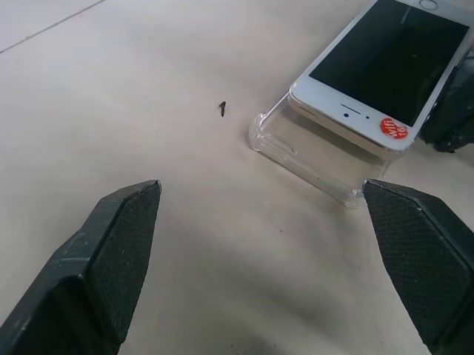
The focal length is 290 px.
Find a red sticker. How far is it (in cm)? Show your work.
Location: (395, 131)
Opposite edges: (381, 122), (406, 137)
Size in the image = sqrt((406 - 381)^2 + (137 - 122)^2) = 29 px
Actual size: about 1.2 cm
Distance = focal length * actual size / size in the image = 290 * 1.2 / 29 = 12.0 cm
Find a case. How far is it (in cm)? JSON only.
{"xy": [318, 155], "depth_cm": 13.4}
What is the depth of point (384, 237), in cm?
8.6
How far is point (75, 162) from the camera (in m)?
0.12
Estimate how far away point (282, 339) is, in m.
0.09
